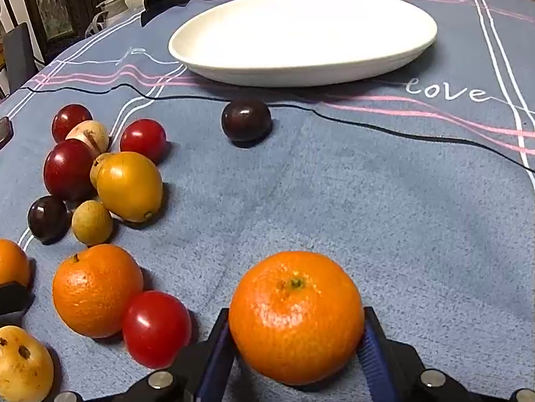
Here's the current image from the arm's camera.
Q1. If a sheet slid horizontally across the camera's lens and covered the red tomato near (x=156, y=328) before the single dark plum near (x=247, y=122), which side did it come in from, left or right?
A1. left

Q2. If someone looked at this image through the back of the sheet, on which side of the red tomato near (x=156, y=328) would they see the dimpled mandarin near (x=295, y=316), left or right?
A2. left

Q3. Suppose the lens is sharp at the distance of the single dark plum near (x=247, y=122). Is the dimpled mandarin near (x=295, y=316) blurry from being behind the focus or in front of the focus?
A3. in front of the focus

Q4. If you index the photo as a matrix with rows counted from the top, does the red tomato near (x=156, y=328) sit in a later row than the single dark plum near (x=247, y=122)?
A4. yes

